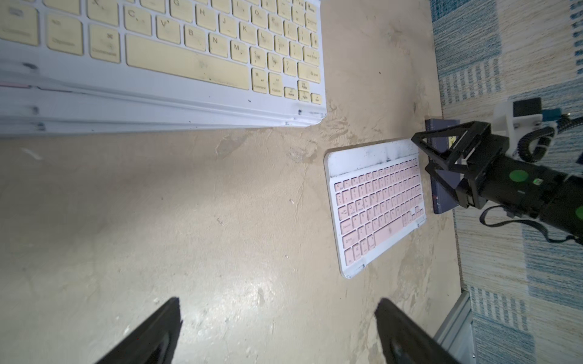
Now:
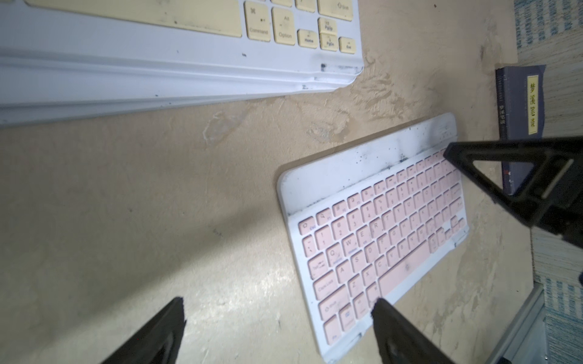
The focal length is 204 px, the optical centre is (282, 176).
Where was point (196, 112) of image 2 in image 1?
[212, 134]
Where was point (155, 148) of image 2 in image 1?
[183, 156]
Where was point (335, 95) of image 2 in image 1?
[307, 129]
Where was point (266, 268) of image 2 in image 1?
[252, 252]
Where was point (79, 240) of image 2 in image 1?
[125, 216]
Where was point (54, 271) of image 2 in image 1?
[106, 237]
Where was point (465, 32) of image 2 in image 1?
[402, 92]
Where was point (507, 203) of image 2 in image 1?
moved
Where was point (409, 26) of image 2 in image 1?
[361, 86]
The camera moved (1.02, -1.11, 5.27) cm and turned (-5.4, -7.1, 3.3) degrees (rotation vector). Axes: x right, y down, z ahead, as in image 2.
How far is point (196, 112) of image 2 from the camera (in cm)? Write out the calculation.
Same point in image 1: (212, 134)
Lens distortion: small
With the camera's turn undone = (212, 134) rotated by (5.4, 7.1, -3.3) degrees = (235, 119)
Parallax in x = 235 − 196 = 39 px
Pixels from centre = 235 − 282 = -47 px
Depth = (focal length × move right − pixels from centre × move ahead) ÷ parallax = (204 × 1.02 − (-47) × 5.27) ÷ 39 = (208.08 − (-247.69)) ÷ 39 = 455.77 ÷ 39 = 11.7 cm
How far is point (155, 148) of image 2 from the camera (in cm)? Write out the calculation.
Same point in image 1: (183, 156)
Lens distortion: small
With the camera's turn undone = (183, 156) rotated by (5.4, 7.1, -3.3) degrees = (210, 143)
Parallax in x = 210 − 155 = 55 px
Pixels from centre = 210 − 282 = -72 px
Depth = (focal length × move right − pixels from centre × move ahead) ÷ parallax = (204 × 1.02 − (-72) × 5.27) ÷ 55 = (208.08 − (-379.44)) ÷ 55 = 587.52 ÷ 55 = 10.7 cm
